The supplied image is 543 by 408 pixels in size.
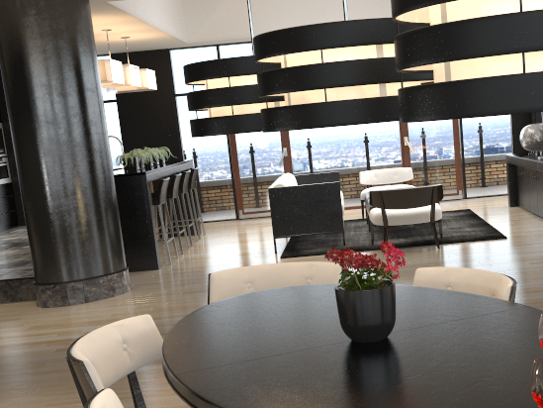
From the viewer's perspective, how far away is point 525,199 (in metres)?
11.5

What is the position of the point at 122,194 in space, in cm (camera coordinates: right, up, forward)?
(-160, 9, 966)

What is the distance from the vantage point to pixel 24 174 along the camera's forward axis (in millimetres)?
8014

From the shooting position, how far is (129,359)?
3094 mm

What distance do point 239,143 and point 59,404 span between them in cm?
933

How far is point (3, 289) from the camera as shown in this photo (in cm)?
859

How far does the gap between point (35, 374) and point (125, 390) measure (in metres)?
0.90

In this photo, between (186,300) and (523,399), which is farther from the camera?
(186,300)

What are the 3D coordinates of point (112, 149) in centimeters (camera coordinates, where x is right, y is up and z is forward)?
(-250, 85, 1431)

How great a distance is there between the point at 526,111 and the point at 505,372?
3.02 feet

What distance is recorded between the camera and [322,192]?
32.5ft

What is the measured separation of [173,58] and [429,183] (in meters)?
4.46

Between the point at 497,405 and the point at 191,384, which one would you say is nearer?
the point at 497,405

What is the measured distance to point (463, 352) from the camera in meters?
2.37

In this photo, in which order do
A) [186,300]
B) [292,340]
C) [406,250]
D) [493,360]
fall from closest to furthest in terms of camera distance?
[493,360]
[292,340]
[186,300]
[406,250]

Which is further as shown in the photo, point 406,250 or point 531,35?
point 406,250

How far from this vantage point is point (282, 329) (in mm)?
2888

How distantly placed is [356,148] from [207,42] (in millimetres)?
3678

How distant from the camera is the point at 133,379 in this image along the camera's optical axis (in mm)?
3157

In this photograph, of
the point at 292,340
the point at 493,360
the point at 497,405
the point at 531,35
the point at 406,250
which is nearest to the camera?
the point at 531,35

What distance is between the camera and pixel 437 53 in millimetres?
1526

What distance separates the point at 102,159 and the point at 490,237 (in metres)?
4.19

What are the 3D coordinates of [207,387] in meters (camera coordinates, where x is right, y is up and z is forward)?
(-0.17, -0.49, 2.31)
